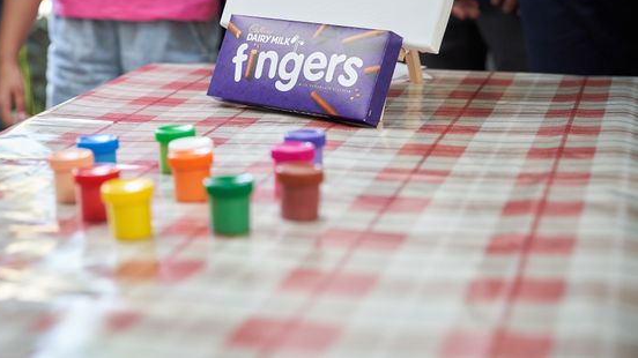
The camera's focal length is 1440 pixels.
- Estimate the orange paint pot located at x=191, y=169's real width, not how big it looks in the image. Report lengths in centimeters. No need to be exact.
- My estimate is 3 centimeters.
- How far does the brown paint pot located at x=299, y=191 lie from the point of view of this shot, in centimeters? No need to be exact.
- Close to 104 centimeters.
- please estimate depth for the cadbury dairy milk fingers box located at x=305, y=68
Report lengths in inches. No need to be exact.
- The cadbury dairy milk fingers box located at x=305, y=68 sits about 53 inches away.
